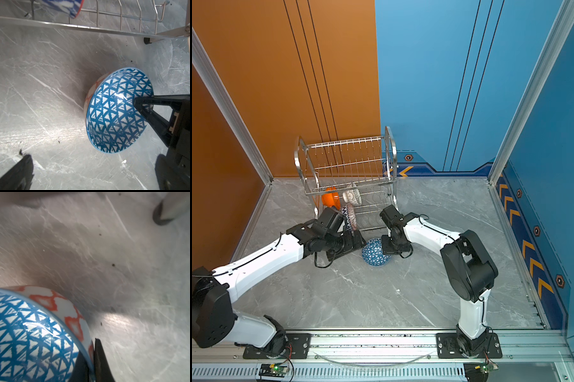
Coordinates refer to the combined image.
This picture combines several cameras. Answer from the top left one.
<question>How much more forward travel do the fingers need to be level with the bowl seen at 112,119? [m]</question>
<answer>Looks like 0.11 m.</answer>
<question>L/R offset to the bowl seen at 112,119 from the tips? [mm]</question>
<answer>My estimate is 32 mm right.</answer>
